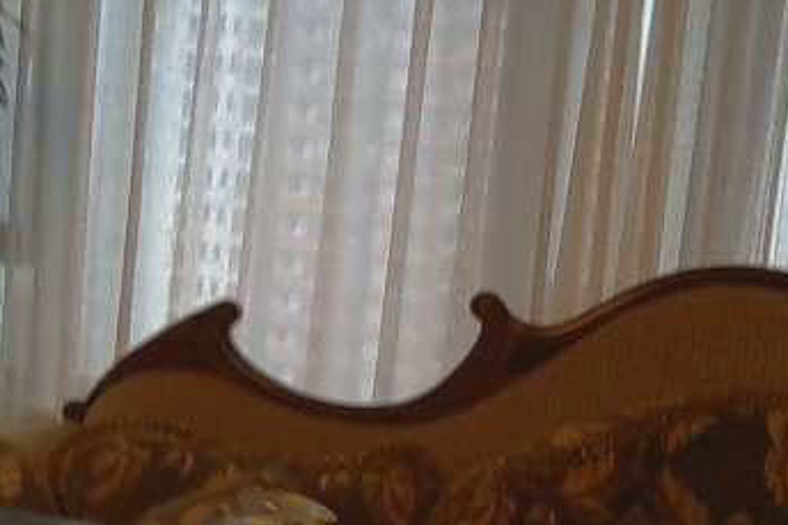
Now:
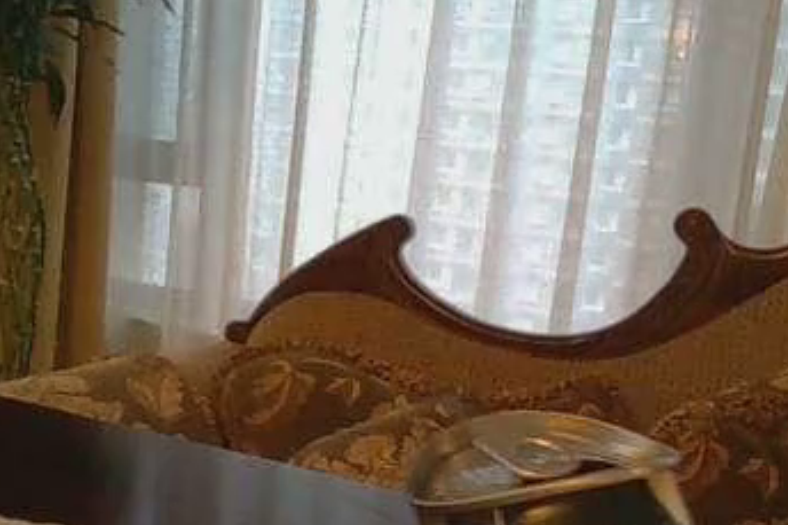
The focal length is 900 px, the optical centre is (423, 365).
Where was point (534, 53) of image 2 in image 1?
[351, 154]
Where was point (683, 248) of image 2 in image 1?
[479, 326]
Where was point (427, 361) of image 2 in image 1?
[255, 433]
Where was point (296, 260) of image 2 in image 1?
[132, 338]
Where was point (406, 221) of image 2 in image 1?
[235, 306]
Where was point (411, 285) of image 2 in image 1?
[240, 363]
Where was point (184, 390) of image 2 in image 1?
[23, 470]
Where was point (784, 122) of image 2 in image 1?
[568, 219]
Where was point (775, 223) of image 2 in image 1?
[565, 301]
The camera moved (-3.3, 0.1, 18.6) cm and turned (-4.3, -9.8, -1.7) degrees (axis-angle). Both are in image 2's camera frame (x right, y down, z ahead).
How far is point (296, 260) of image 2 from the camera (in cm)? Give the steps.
Match in image 1: (132, 338)
Lens distortion: small
With the camera's turn undone = (132, 338) rotated by (4.3, 9.8, 1.7) degrees = (295, 266)
Parallax in y = 266 − 260 = 6 px, too small to triangulate
Estimated depth ≈ 243.8 cm
